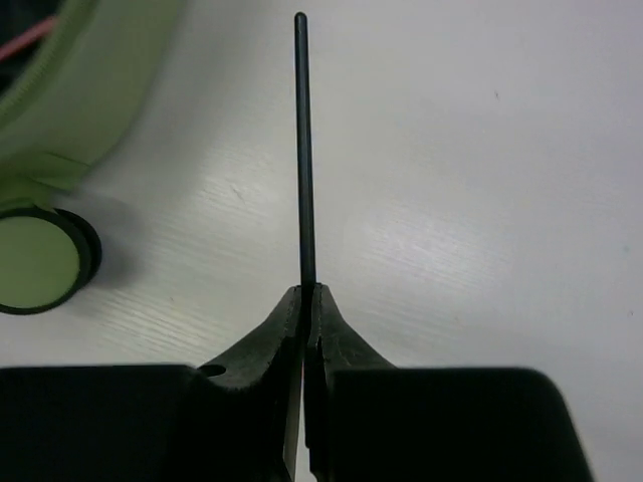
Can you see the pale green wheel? Yes.
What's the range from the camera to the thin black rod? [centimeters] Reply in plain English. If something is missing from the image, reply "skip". Its depth is about 25.7 cm.
